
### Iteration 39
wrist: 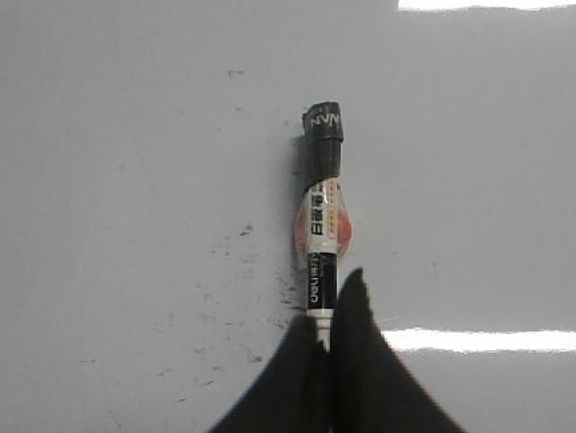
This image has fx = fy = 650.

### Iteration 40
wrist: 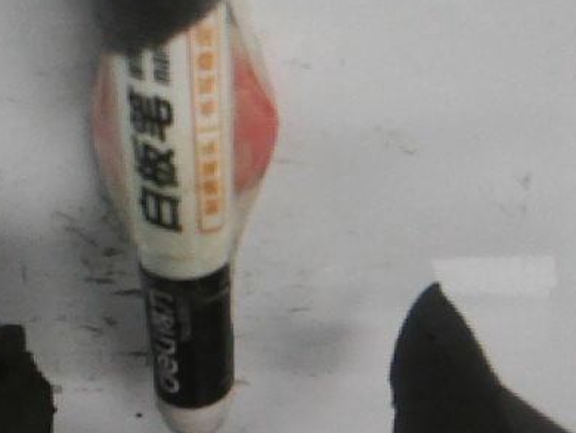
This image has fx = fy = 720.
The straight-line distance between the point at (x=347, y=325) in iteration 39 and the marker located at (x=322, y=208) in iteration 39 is 8 inches.
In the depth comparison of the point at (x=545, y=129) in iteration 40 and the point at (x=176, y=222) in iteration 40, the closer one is the point at (x=176, y=222) in iteration 40.
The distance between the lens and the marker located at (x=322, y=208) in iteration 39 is 12 inches.
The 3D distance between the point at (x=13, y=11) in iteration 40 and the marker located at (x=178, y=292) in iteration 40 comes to 2 inches.
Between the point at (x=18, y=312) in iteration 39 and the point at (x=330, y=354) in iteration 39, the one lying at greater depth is the point at (x=18, y=312) in iteration 39.
